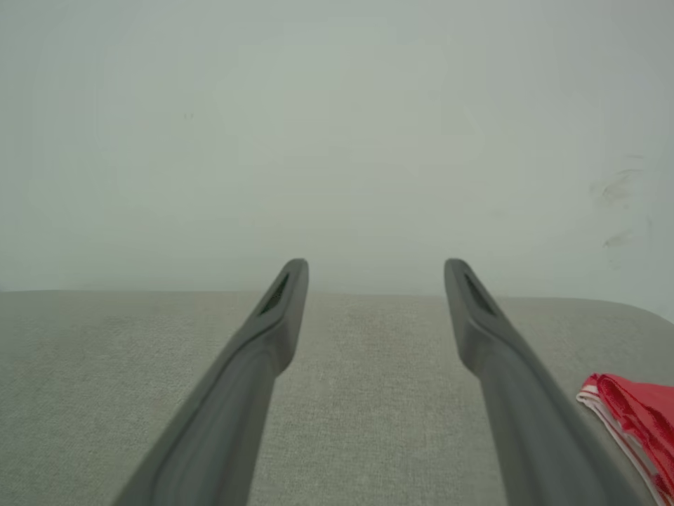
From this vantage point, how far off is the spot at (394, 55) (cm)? 53.2 centimetres
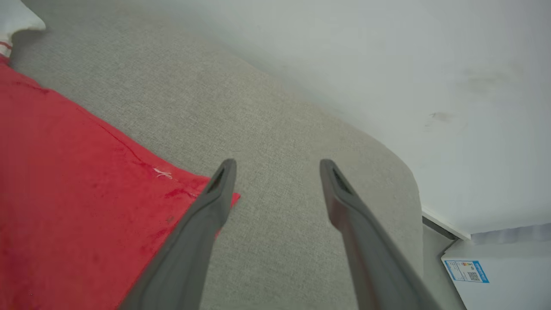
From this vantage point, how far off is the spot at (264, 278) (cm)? 20.2 centimetres
